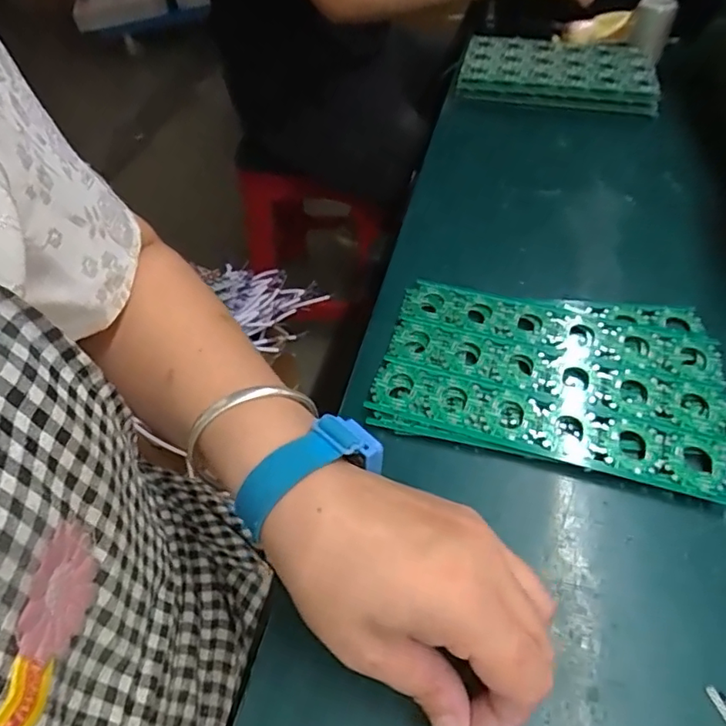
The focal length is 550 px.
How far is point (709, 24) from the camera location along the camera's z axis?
720 millimetres

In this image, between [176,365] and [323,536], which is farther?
[176,365]

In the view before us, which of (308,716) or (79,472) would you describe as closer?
(79,472)

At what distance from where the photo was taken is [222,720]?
0.265 m

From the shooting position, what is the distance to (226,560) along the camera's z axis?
335 millimetres

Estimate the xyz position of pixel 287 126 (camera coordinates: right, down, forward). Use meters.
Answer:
(-0.175, -0.545, 1.269)

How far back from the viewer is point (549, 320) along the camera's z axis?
1.243 feet

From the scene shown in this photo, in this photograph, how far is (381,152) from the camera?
1.149 metres

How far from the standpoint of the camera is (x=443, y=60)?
850 millimetres

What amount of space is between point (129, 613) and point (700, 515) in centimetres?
28.3

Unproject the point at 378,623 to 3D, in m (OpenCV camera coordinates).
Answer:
(0.005, 0.092, 0.195)

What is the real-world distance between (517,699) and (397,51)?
95.9cm

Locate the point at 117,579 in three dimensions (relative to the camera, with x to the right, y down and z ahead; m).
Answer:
(-0.089, 0.079, 0.200)

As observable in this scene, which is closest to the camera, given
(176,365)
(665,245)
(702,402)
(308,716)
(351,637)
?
(351,637)

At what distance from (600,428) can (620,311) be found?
4.47 inches

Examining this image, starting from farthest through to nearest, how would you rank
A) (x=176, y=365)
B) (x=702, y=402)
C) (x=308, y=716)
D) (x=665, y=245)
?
(x=665, y=245)
(x=702, y=402)
(x=176, y=365)
(x=308, y=716)

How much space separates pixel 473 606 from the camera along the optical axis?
7.33 inches

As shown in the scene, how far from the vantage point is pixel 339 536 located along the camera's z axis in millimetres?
203

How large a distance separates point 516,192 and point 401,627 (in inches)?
16.41

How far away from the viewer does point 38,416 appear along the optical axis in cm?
17.1

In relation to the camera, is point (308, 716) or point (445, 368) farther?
point (445, 368)

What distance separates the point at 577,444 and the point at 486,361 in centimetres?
7.6

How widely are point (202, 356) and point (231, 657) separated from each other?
0.509ft
